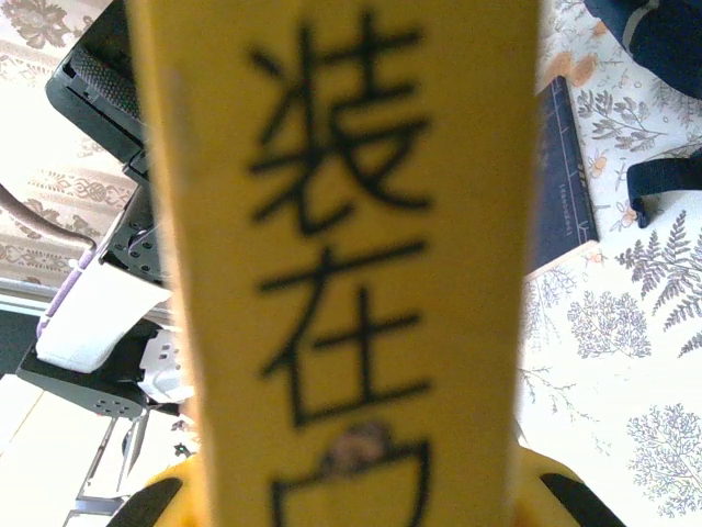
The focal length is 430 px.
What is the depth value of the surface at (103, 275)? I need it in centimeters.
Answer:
28.7
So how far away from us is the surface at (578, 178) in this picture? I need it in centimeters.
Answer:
35.5
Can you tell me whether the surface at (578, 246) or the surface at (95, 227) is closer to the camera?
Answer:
surface at (578, 246)
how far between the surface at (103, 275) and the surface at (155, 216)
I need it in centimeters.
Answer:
6.4
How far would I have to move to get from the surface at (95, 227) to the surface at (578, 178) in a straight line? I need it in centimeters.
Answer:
67.0
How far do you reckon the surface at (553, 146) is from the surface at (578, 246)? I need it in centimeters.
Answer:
10.6
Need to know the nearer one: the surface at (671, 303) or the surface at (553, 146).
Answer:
surface at (671, 303)
